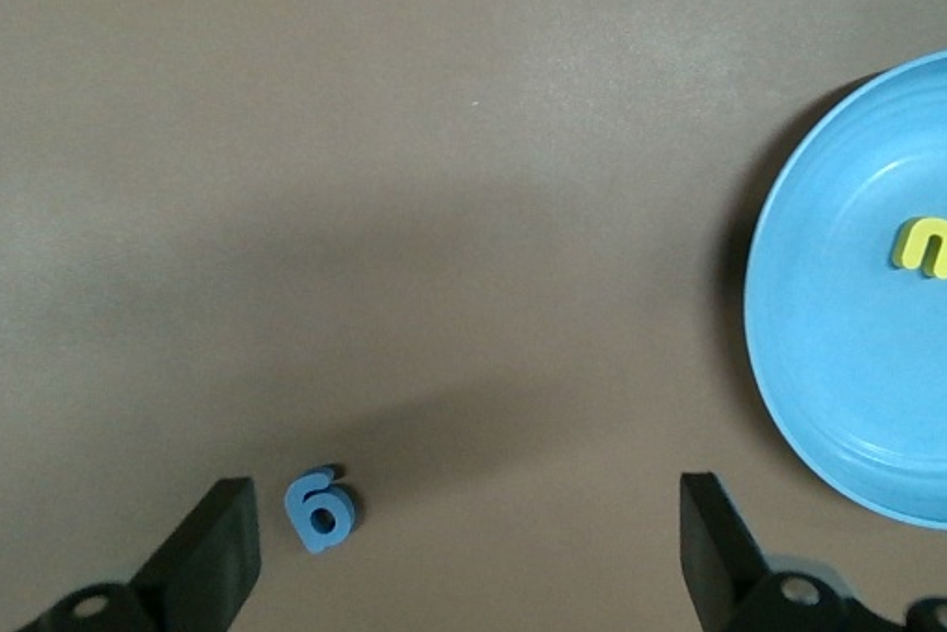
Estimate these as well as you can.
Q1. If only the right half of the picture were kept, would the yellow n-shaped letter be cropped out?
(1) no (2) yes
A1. 1

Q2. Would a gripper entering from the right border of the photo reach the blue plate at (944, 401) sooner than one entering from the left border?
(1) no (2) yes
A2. 2

